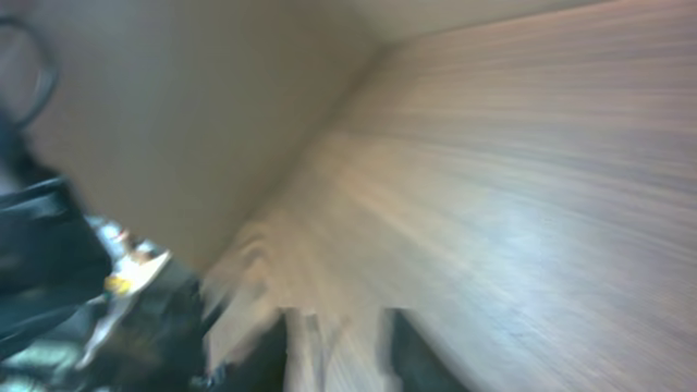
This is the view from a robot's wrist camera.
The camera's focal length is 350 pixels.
(1) need distance point (574, 171) to point (25, 147)
Measure in centimeters.
Solution: 45.4
(2) Please estimate how far point (17, 224) lies from point (251, 259). Measure in centimeters.
Solution: 61.1
(3) Looking at this photo, what's the depth of point (251, 259) (centimeters)?
Solution: 77.6
(4) Compute the depth of point (222, 54) in camera coordinates. Measure in centimeters.
Solution: 79.0
(5) Depth reading at point (25, 147) (centimeters)?
Solution: 24.4
(6) Compute the depth of point (574, 171) in camera coordinates. Measure in centimeters.
Solution: 33.7
